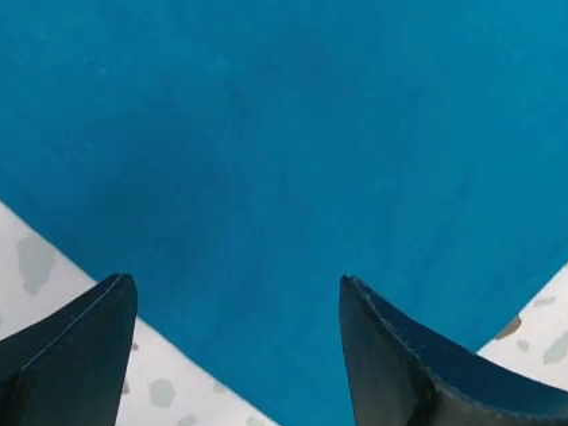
Question: At what distance from the camera does the spot at pixel (493, 266) appear (cm)? Reply in plain English.
Answer: About 24.6 centimeters.

Question: Camera distance of the spot at pixel (431, 356) (cm)? Reply in plain English.
Answer: I'd estimate 9.0 centimeters.

Question: For the spot at pixel (499, 357) and the spot at pixel (441, 28), whose distance to the camera is larger? Reply in plain English.
Answer: The spot at pixel (499, 357).

Question: distance camera the spot at pixel (68, 45)
[cm] Reply in plain English.
Answer: About 18.3 centimeters from the camera.

Question: Estimate the camera's range to the spot at pixel (16, 252). [cm] Reply in plain English.
Answer: Depth: 20.2 centimeters.

Question: For this image, is the spot at pixel (201, 268) less than 10 centimeters away from the camera? True or false?
Answer: false

